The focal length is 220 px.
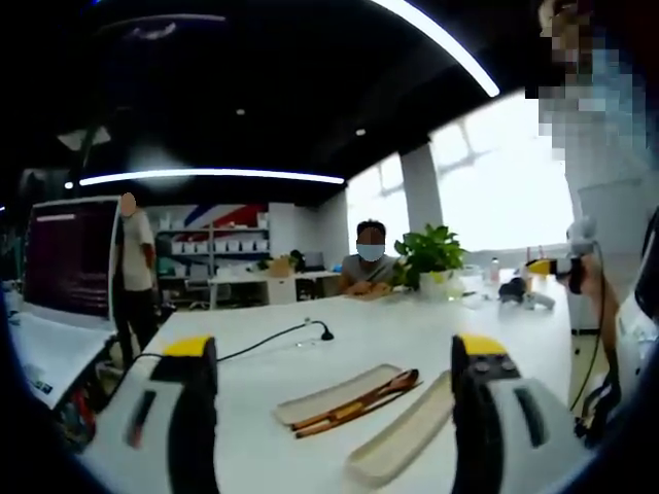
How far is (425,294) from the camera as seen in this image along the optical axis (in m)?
1.007

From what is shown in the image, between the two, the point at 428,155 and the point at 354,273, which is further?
the point at 428,155

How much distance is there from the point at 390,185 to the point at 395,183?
0.125 meters

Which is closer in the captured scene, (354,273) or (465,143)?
(354,273)

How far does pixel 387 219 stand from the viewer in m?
3.769

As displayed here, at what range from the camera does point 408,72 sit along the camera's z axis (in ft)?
5.594

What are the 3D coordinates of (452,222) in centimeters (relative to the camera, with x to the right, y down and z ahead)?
(157.9, -29.9, 261.9)

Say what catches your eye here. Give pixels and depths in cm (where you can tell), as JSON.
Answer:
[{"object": "utensils", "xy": [355, 403], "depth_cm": 26.2}, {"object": "open case tray", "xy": [335, 397], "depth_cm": 29.1}, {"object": "pale lid", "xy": [404, 440]}]

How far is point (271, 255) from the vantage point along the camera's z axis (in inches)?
200.03

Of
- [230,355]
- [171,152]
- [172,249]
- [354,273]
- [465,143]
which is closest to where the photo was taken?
[230,355]

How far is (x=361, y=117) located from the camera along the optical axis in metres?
2.585

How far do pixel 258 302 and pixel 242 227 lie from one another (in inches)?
84.22

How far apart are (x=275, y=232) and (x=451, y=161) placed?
4226mm

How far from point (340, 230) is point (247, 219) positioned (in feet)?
7.590

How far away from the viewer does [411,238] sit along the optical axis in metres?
1.052

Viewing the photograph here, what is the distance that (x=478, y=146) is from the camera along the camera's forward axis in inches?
84.66

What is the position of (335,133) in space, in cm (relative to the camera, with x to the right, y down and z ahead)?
(-1.6, -169.7, 297.6)

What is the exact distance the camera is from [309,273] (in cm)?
334.4
